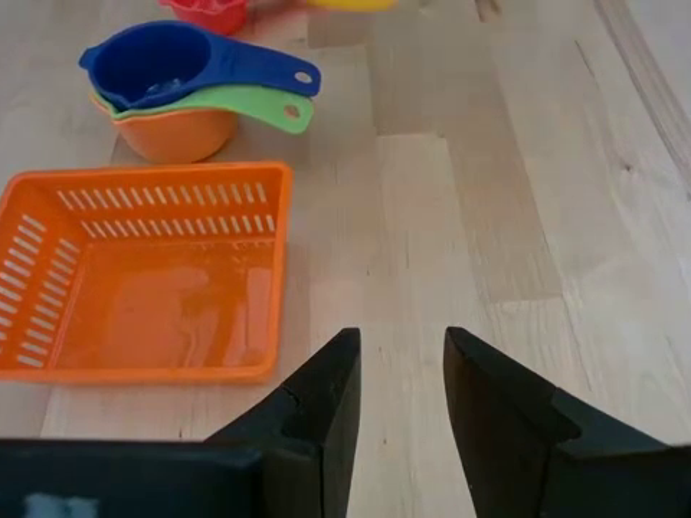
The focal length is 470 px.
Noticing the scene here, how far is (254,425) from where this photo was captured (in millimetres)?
62

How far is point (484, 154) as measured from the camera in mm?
309

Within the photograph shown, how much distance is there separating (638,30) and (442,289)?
28.1 cm

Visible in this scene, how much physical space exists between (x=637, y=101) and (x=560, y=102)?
0.175 feet

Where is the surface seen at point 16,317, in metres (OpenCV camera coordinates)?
(-0.169, 0.030, 0.242)

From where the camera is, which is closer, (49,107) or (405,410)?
(405,410)

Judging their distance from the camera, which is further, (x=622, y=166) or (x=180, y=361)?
(x=622, y=166)

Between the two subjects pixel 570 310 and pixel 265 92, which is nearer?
pixel 570 310

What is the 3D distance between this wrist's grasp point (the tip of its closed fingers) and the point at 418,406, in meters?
0.14

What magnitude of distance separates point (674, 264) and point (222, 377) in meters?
0.25

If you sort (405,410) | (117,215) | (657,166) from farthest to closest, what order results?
(657,166) > (117,215) > (405,410)

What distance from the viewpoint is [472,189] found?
29.6cm

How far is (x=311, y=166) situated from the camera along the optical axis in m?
0.32

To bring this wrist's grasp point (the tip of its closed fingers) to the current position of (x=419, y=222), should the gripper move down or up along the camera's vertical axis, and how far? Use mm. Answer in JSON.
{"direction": "up", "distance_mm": 43}

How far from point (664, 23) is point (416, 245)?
0.29 m

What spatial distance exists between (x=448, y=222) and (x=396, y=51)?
0.17 metres

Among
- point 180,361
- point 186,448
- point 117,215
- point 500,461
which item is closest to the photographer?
point 186,448

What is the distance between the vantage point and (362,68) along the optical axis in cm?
36.0

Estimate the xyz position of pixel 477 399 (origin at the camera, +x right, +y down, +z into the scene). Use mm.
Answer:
(23, 25, 81)

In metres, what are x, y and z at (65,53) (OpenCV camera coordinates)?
(-0.237, -0.173, 0.398)

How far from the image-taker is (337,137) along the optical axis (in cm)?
32.7

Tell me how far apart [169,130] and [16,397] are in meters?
0.17

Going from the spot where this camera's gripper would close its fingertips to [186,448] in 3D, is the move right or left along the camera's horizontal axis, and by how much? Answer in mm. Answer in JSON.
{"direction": "left", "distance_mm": 25}

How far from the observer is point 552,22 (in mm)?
371

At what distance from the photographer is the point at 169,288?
0.28m

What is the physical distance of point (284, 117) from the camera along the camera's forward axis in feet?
0.91

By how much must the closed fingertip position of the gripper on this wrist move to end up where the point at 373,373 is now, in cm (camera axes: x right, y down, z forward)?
(0.2, 4.0, 13.4)
